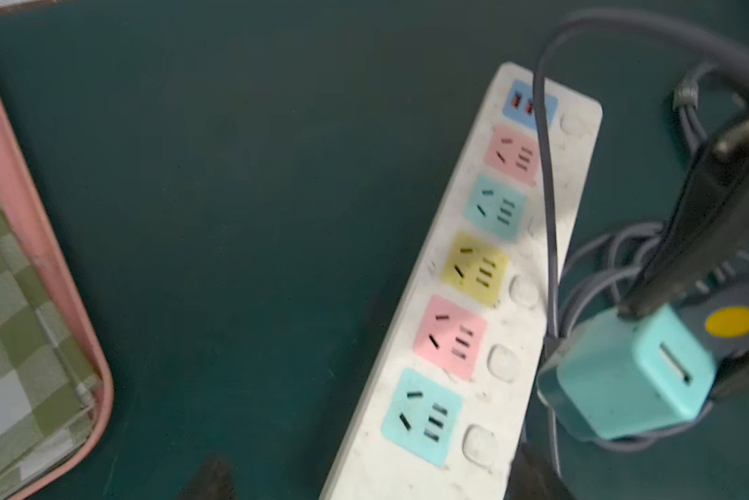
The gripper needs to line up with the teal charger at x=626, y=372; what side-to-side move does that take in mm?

right by 84

